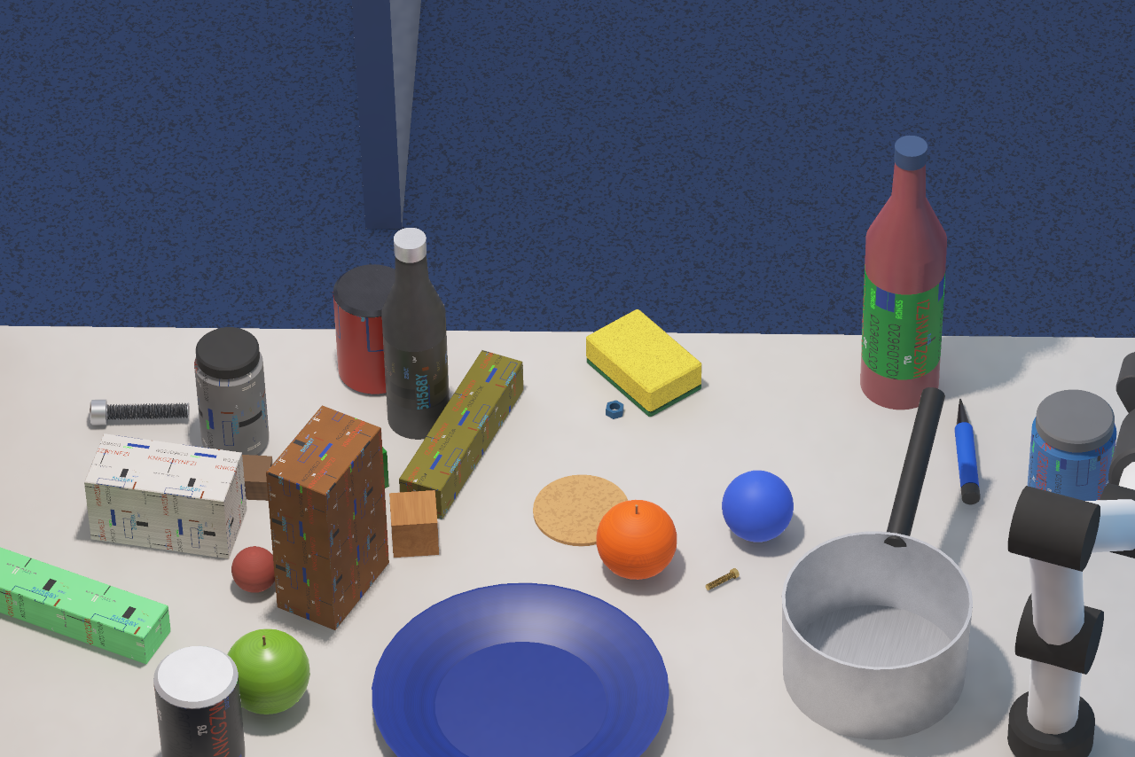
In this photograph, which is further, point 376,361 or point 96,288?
point 96,288

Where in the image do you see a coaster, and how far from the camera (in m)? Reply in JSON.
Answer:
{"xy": [575, 508], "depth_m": 4.309}

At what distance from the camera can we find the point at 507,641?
418.7 centimetres

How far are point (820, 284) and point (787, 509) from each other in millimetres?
1567

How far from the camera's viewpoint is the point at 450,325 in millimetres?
5745

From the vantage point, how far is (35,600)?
4.19 metres

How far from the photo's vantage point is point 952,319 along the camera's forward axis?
574.0 cm

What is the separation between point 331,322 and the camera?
5753 millimetres

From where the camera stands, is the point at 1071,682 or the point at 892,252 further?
the point at 892,252

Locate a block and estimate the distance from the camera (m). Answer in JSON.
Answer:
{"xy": [256, 476], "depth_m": 4.317}

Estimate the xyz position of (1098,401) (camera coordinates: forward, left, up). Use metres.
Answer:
(4.250, -0.491, -0.022)

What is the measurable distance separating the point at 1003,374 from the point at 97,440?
874mm

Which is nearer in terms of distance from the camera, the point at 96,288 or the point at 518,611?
the point at 518,611

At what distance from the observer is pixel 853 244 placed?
19.175 ft

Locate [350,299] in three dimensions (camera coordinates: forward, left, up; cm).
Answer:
(436.7, 20.6, 7.5)

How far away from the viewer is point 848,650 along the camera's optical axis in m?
4.17

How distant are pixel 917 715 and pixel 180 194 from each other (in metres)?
2.08

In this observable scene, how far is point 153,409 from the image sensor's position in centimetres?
439.6

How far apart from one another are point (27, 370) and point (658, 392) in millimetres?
616
